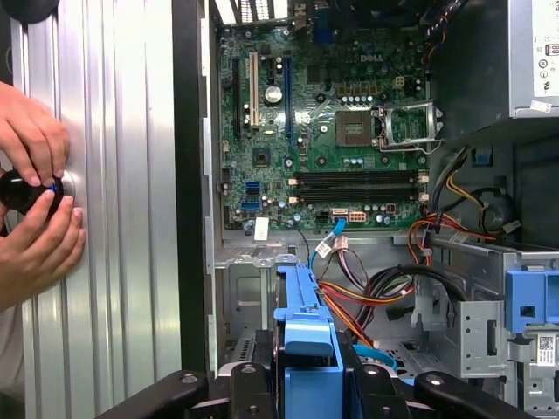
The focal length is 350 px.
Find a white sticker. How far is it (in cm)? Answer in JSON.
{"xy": [546, 358], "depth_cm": 26.6}
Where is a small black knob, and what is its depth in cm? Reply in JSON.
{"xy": [18, 195], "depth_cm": 39.1}
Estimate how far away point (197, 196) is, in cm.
25.9
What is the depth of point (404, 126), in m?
0.406
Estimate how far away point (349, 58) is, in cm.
40.5
